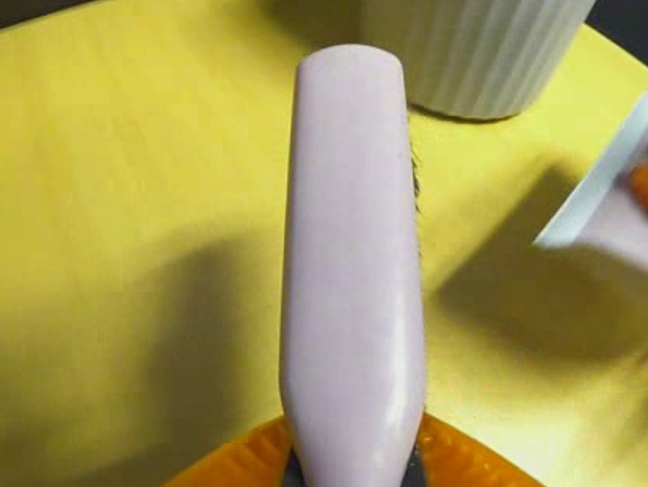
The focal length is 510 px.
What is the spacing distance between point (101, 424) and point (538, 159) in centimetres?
37.0

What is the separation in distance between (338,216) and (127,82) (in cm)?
32.3

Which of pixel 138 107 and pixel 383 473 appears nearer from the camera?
pixel 383 473

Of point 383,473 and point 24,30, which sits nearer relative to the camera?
point 383,473

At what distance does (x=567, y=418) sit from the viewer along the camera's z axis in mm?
252

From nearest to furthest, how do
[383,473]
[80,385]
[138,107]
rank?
[383,473] < [80,385] < [138,107]

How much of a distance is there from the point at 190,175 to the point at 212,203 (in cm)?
3.1

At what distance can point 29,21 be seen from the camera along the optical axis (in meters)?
0.404

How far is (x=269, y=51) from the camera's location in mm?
409

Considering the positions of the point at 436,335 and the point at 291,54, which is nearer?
the point at 436,335

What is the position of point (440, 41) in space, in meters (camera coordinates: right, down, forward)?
(0.085, -0.166, 0.331)

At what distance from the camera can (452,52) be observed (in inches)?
13.14

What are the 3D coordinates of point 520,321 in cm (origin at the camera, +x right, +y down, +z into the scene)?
(11.9, 5.6, 28.8)

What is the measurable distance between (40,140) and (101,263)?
13.4 centimetres

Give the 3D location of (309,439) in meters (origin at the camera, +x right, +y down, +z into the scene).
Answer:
(-0.004, 0.052, 0.110)

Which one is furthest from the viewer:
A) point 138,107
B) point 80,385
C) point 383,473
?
point 138,107

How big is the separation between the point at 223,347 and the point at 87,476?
0.371 feet

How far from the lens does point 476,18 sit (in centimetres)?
30.2

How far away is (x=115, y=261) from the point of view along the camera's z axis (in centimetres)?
28.5

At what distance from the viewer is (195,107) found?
1.189ft

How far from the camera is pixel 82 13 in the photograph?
0.420 metres

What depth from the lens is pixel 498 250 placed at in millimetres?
317

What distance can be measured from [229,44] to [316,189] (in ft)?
1.124
